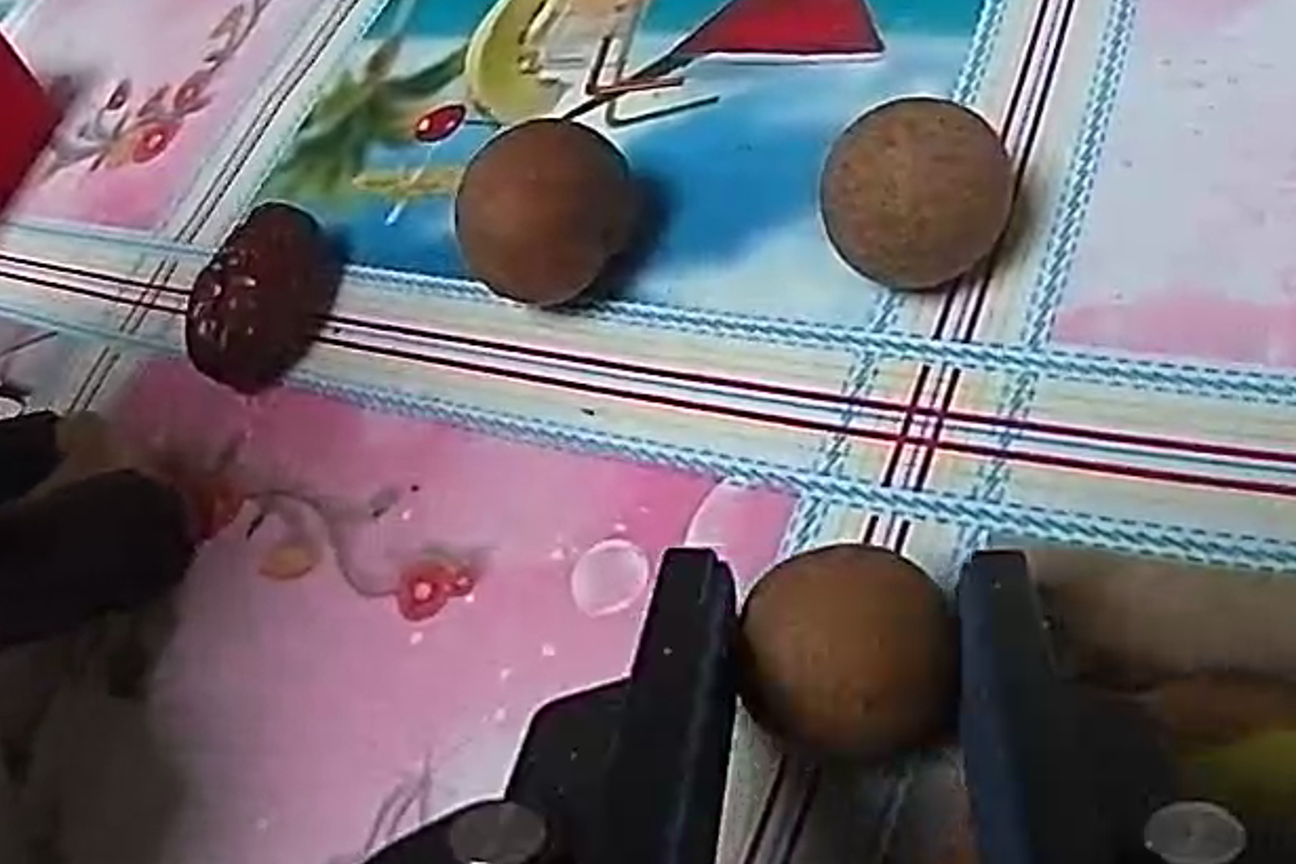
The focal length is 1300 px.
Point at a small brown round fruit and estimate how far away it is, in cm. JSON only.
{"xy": [911, 171], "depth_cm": 14.7}
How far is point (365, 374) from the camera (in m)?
0.178
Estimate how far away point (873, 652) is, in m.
0.109
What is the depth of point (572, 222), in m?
0.163
